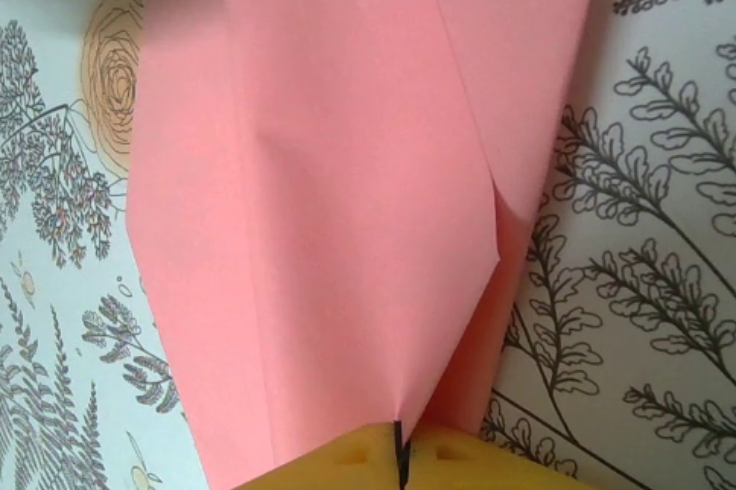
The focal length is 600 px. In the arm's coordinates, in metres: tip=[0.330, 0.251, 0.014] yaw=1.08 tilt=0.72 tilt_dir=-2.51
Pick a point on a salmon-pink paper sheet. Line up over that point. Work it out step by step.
Salmon-pink paper sheet: pixel (362, 28)
Spot straight below the gripper: (414, 444)
Offset right in the image ≈ -0.004 m
Offset up in the image ≈ 0.064 m
Image right, in the arm's axes = (cos(yaw), sin(yaw)) = (cos(1.08), sin(1.08)) = (0.471, 0.882)
Image up, in the arm's axes = (-sin(yaw), cos(yaw)) = (-0.882, 0.471)
Move = offset right * image right + offset up * image up = -0.004 * (0.471, 0.882) + 0.064 * (-0.882, 0.471) = (-0.058, 0.027) m
New position = tip + move = (0.330, 0.251) + (-0.058, 0.027) = (0.272, 0.278) m
Distance to move = sqrt((-0.058)^2 + 0.027^2) = 0.064 m
Lined up already (within 0.02 m)? 0.064 >= 0.02, so no
